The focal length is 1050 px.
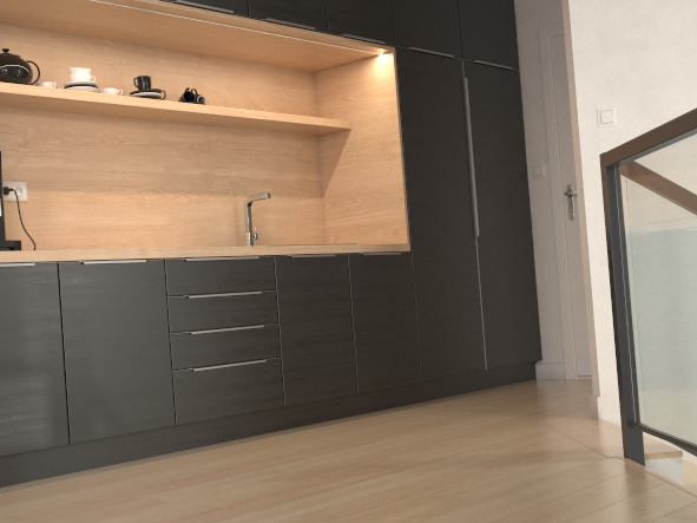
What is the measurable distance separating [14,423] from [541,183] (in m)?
3.68

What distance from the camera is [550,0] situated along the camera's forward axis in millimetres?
6309

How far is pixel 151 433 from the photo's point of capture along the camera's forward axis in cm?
429

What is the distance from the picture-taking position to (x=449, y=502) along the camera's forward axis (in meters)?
2.91

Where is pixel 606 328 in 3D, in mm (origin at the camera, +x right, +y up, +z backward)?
(1087, -283, -4381)

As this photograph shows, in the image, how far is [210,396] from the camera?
4.47 metres

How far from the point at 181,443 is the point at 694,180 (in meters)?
2.52

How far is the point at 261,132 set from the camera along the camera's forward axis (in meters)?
5.62

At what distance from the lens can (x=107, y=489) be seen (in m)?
3.57

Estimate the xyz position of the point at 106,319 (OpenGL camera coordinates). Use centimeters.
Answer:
(-95, -23, -412)

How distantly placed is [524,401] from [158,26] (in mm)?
2527

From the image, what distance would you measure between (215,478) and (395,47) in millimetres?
2818

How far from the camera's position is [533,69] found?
6403 millimetres

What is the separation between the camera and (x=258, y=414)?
15.5 feet

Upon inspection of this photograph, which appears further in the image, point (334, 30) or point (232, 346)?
point (334, 30)

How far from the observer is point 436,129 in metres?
5.79

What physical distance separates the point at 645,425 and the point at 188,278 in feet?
6.69

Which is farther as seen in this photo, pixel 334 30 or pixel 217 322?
pixel 334 30

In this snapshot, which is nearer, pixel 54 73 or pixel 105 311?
pixel 105 311

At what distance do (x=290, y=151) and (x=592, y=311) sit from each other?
2.09m

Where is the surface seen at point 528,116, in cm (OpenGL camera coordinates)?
(111, 89, -643)

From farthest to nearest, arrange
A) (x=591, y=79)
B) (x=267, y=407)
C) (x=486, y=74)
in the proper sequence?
(x=486, y=74), (x=267, y=407), (x=591, y=79)

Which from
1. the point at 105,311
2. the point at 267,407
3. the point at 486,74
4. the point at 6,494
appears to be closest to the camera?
the point at 6,494
